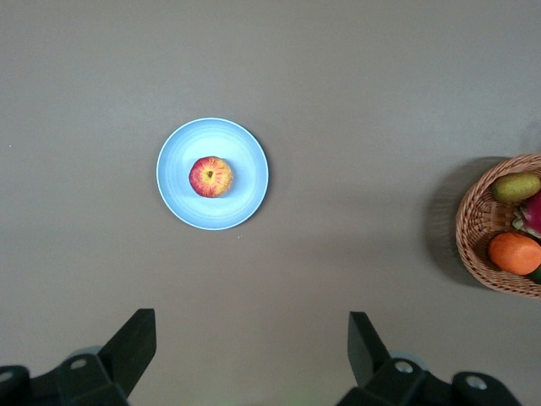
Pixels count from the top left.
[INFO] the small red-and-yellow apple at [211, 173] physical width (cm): 7.2
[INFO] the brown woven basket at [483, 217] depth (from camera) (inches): 23.4
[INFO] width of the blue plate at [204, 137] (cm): 19.8
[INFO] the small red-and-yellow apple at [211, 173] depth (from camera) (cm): 54.1
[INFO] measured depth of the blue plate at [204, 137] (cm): 58.4
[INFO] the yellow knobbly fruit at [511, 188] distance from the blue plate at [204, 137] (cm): 52.8
